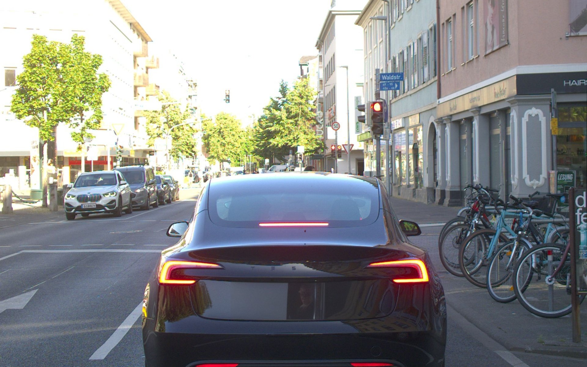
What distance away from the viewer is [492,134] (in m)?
32.3

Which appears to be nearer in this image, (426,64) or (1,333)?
(1,333)

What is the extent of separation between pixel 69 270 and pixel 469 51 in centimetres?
2270

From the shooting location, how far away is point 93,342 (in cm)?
904

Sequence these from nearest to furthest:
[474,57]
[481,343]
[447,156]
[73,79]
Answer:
[481,343] → [474,57] → [447,156] → [73,79]

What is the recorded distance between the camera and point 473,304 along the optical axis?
11.3 metres

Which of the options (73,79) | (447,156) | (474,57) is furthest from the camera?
(73,79)

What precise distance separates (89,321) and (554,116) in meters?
19.1

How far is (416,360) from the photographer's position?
5.79 meters

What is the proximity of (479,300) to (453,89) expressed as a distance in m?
27.8

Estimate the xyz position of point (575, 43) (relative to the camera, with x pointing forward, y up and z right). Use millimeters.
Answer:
(26856, 3475, 7273)

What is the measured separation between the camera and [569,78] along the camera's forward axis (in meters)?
26.8

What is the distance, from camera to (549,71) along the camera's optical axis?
1064 inches

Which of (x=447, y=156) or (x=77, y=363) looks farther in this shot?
(x=447, y=156)

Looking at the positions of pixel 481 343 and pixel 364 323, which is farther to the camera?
pixel 481 343

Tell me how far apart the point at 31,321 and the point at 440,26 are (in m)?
33.4

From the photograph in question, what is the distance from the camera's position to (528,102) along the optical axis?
1072 inches

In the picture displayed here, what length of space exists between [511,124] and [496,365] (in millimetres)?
22742

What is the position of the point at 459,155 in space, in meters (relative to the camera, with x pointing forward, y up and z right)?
(37.32, 0.85, 5.98)

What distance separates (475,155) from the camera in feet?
115

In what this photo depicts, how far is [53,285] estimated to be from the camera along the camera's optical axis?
532 inches

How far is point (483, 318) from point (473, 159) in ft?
89.8

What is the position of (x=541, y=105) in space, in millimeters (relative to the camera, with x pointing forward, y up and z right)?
(27109, 1897, 6462)
